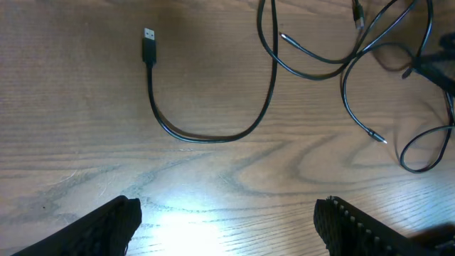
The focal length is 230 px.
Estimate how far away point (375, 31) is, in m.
0.371
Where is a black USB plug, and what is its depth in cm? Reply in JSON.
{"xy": [149, 43], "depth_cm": 26.9}
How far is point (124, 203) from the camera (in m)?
0.092
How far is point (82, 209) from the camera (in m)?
0.249
